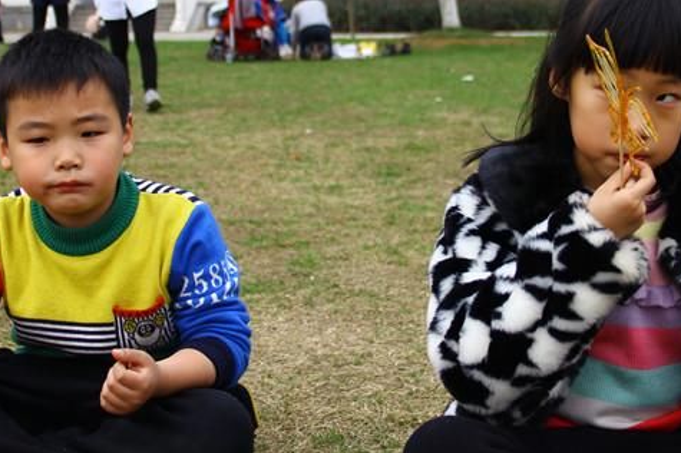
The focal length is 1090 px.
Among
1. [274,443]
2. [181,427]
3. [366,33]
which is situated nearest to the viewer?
[181,427]

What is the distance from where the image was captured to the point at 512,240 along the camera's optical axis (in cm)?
174

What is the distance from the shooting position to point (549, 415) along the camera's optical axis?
5.53 feet

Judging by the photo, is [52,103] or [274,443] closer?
[52,103]

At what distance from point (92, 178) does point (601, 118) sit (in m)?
0.85

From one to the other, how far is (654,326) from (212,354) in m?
0.75

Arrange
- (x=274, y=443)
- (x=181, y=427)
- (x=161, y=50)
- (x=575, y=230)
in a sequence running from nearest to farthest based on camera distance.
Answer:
1. (x=575, y=230)
2. (x=181, y=427)
3. (x=274, y=443)
4. (x=161, y=50)

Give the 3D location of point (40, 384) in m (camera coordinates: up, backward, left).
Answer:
(-0.29, -2.01, 0.55)

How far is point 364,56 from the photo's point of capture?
14.3 metres

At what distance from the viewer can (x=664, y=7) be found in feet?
5.17

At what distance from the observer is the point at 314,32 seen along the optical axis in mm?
13848

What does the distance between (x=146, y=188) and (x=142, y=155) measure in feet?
11.9

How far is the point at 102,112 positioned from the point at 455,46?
14557 mm

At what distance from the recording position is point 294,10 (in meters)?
14.1

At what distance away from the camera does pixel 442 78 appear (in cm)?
1053

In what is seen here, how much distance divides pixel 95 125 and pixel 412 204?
2699 mm

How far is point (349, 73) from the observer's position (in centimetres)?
1127

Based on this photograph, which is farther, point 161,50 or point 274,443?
point 161,50

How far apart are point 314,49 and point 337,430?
39.0 ft

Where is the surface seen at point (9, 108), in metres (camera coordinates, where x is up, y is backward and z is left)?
(0.21, -1.89, 0.58)

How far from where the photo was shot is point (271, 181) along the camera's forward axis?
4992mm

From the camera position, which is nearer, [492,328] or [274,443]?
[492,328]

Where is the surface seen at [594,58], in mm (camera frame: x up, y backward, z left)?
(243, -1567, -366)
